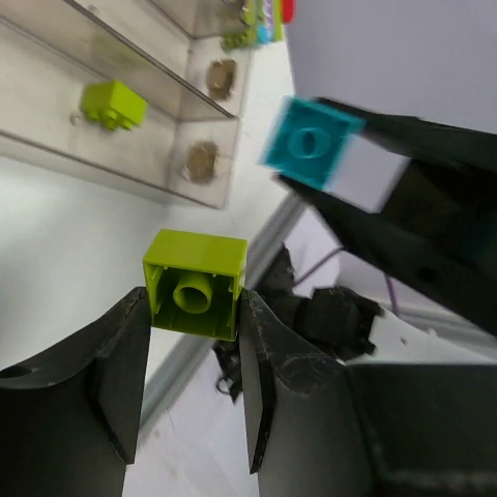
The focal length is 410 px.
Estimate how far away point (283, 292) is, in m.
0.567
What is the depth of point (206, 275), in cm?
14.0
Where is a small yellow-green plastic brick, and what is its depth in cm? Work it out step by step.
Pixel: (110, 104)
Edge pixels: (84, 90), (142, 119)
Span in pixels = sqrt((142 - 84)**2 + (119 - 90)**2) = 65 px
Physical span ~ 4.6 cm
Depth = focal length * physical span / span in pixels = 410 * 4.6 / 65 = 29.0 cm
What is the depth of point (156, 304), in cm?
14.4
